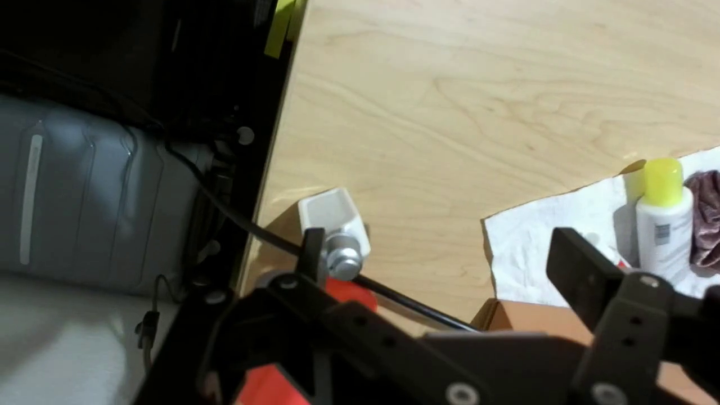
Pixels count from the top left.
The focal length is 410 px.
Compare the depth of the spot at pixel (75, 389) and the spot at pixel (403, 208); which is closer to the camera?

I'd say the spot at pixel (403, 208).

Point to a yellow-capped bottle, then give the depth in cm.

(664, 219), 28.6 centimetres

